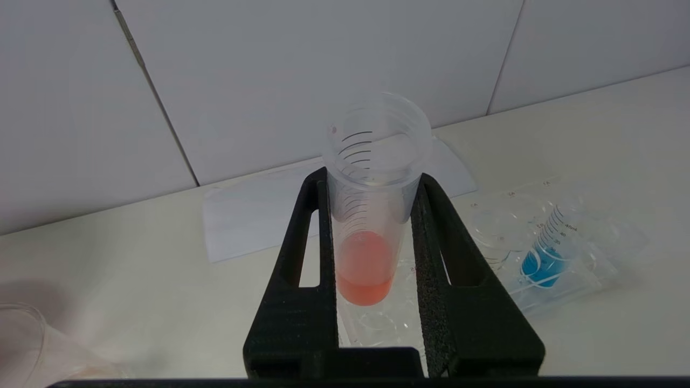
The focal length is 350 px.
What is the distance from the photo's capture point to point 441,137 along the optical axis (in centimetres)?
45.8

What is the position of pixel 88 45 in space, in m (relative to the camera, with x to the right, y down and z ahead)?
(-0.205, -0.118, 0.279)

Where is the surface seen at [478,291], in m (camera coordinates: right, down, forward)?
(0.030, 0.022, 0.076)

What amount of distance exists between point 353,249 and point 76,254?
35.8 centimetres

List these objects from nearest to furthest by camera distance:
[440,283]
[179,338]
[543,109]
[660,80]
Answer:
[440,283] < [179,338] < [543,109] < [660,80]

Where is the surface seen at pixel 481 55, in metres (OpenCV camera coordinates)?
(0.171, -0.165, 0.421)

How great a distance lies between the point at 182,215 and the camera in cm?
38.2

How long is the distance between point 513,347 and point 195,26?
32.7cm

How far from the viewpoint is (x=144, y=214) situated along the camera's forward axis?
38.5 cm

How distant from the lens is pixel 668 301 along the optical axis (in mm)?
303

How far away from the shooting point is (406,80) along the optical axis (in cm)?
40.9

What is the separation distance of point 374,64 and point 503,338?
0.355 meters

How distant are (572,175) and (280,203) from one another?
342mm

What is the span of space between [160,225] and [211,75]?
169 mm

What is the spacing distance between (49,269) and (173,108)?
20.1cm

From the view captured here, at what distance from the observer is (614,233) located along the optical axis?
0.352 meters

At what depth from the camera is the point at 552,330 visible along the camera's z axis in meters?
0.288

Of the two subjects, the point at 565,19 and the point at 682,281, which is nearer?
the point at 682,281

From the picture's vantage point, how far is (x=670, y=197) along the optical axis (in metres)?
0.383

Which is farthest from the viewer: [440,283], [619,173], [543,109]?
[543,109]

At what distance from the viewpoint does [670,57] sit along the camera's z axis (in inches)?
21.69

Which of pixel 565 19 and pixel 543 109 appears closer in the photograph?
pixel 565 19

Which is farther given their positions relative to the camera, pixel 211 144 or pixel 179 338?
pixel 211 144
